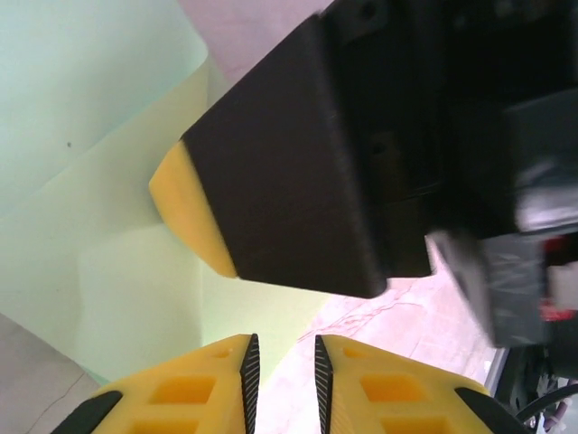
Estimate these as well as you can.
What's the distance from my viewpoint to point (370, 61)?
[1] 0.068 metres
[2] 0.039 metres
[1]
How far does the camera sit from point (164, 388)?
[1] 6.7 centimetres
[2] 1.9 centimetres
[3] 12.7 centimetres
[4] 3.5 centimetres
[1]
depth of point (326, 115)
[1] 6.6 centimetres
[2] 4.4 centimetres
[1]
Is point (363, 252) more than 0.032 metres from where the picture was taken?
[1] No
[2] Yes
[2]
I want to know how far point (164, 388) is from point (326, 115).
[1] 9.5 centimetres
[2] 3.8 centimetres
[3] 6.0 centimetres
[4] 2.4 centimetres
[3]
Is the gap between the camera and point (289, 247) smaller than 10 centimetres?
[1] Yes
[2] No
[1]
